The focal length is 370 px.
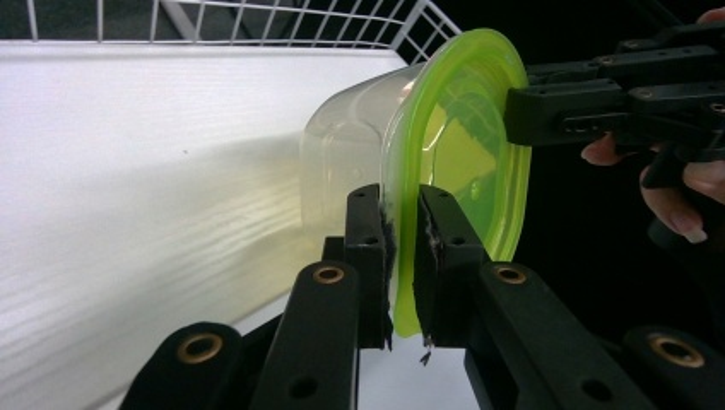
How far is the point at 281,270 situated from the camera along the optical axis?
0.16 m

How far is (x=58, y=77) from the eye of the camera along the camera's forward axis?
0.524 ft

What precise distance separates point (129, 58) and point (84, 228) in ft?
0.33

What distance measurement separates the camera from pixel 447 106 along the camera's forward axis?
14.0 centimetres

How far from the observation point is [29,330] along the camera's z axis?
10.8 centimetres

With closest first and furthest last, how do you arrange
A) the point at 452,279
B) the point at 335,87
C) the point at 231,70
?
1. the point at 452,279
2. the point at 231,70
3. the point at 335,87

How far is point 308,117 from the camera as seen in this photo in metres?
0.23

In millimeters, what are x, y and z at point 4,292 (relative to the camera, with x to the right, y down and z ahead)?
(-106, 26, 110)

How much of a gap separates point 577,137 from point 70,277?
19.3cm

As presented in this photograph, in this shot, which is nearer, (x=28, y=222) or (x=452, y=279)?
(x=452, y=279)

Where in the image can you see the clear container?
[342, 161]

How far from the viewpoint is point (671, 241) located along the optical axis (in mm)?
197

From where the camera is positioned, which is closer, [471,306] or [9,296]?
[471,306]

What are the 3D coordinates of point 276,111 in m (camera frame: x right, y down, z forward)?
(-0.052, -0.056, 0.221)

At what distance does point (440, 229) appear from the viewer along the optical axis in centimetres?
8.0

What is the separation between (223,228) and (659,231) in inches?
8.94

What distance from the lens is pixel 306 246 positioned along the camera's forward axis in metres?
0.17
